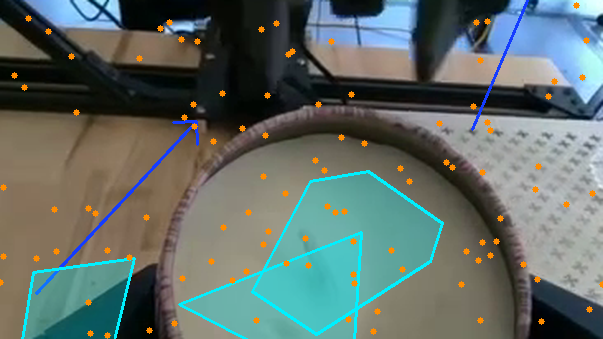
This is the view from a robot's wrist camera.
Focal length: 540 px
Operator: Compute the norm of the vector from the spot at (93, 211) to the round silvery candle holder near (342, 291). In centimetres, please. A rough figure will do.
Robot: 42
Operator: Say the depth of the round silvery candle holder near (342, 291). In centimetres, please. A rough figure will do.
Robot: 8
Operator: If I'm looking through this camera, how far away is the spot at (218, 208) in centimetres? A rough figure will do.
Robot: 9
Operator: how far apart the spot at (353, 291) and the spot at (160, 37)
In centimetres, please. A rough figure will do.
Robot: 67
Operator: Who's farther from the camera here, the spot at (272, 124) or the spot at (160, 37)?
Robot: spot at (160, 37)
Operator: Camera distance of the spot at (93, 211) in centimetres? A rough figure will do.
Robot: 46
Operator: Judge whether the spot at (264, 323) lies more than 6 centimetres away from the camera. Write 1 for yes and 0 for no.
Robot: 1
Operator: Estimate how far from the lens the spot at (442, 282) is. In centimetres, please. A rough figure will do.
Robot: 8
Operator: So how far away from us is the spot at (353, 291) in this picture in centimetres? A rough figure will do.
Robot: 8
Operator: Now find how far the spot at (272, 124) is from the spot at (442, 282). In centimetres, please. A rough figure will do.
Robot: 4
